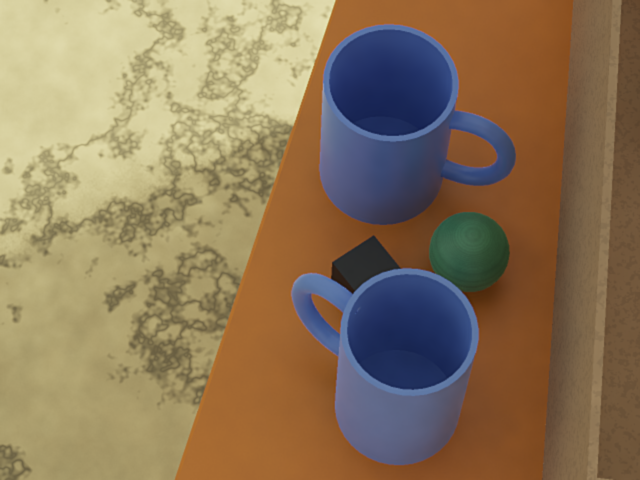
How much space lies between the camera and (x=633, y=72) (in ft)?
3.39

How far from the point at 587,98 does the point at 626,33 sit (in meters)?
0.14

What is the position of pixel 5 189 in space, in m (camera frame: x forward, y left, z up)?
(1.941, 0.337, 0.054)

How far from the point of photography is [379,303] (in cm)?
89.3

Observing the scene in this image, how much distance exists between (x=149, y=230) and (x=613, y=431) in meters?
1.04

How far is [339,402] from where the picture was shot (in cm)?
91.5

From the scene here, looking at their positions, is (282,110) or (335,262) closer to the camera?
(335,262)

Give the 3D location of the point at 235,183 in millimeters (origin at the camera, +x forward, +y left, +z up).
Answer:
(1950, 91, 61)

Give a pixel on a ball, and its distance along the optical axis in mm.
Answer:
(469, 251), 940 mm

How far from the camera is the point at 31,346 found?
186.3 cm

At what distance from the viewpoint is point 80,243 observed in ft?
6.28

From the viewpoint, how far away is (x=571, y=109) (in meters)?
0.99

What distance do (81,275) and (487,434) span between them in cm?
101.9

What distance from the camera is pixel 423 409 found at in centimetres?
86.0

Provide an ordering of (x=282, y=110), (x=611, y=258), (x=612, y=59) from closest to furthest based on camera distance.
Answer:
(x=612, y=59) < (x=611, y=258) < (x=282, y=110)

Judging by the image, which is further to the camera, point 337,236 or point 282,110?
point 282,110

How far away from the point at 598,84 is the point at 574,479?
0.653 feet

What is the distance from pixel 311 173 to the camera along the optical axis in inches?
39.54
